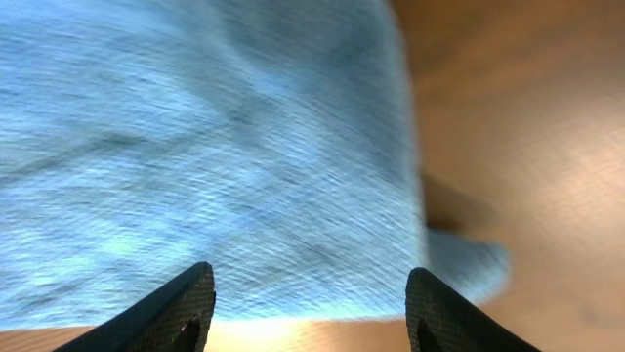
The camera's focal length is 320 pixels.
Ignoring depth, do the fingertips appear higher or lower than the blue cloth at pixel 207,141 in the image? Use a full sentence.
In the image, the fingertips appear lower than the blue cloth at pixel 207,141.
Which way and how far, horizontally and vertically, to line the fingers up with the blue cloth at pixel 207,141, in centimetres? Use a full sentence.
To face the blue cloth at pixel 207,141 head-on, the hand should translate 4.7cm to the left and 2.5cm up.
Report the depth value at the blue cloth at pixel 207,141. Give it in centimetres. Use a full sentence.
In camera coordinates, the blue cloth at pixel 207,141 has a depth of 14.5cm.
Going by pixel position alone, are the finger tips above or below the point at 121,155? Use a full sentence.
The finger tips appear below the point at 121,155 in the image.
